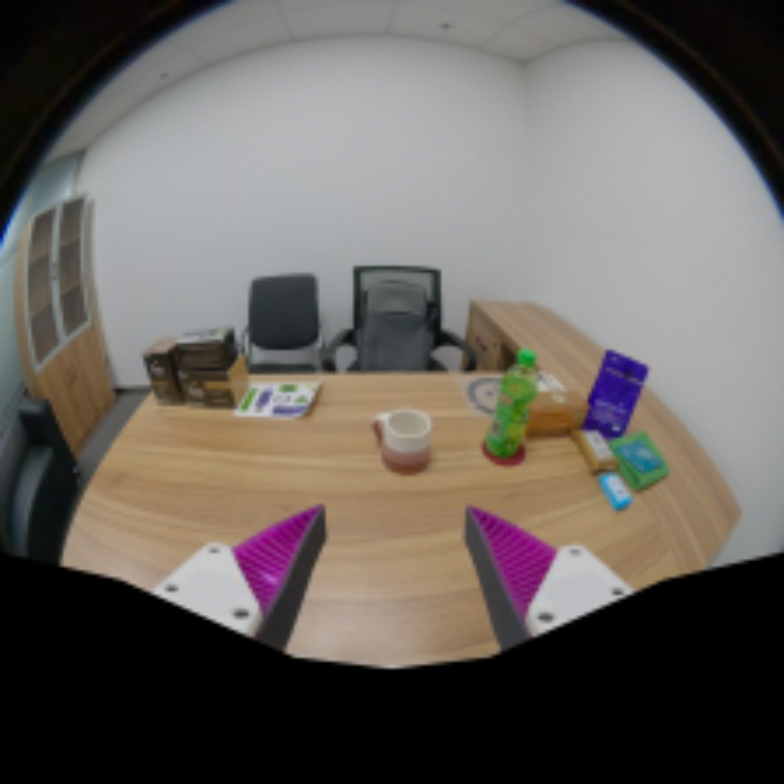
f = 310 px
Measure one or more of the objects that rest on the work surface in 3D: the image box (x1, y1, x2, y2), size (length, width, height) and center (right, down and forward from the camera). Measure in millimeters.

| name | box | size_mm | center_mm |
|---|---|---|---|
| ceramic mug | [374, 410, 430, 472] | [108, 93, 79] | [17, 77, 515] |

